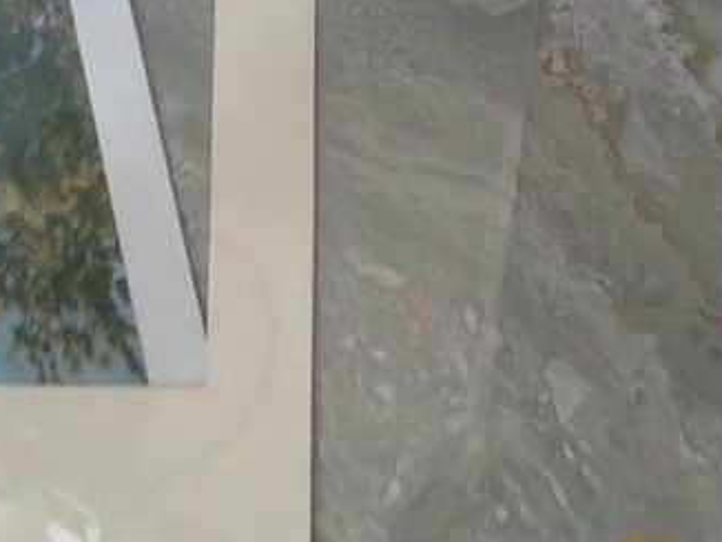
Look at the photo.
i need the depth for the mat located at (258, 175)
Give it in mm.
188 mm.

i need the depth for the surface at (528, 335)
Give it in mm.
164 mm.

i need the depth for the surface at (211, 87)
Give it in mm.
196 mm.

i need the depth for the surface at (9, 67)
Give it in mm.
219 mm.

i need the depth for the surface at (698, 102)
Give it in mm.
159 mm.

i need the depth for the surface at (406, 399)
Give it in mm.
171 mm.

